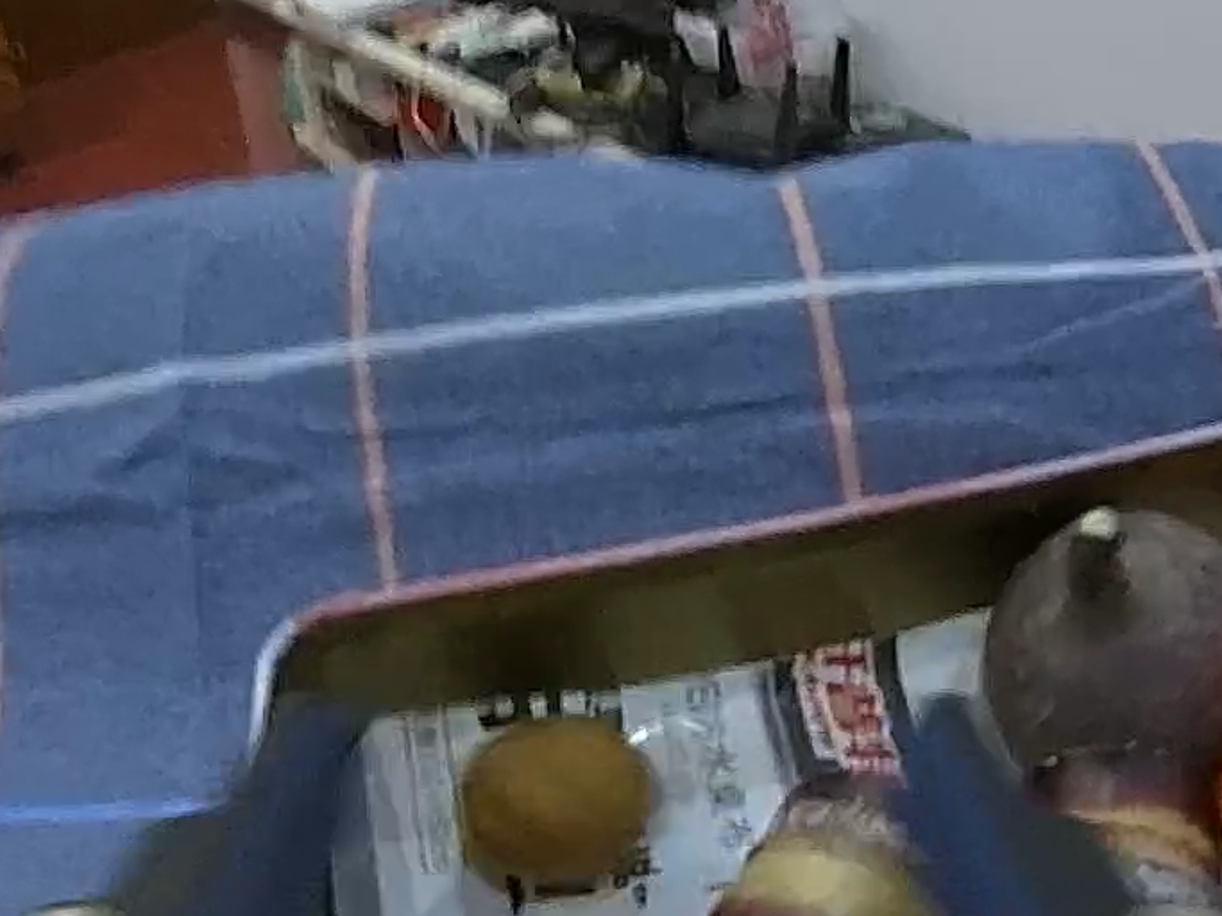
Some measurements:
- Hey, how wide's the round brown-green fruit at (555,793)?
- 2.8 centimetres.
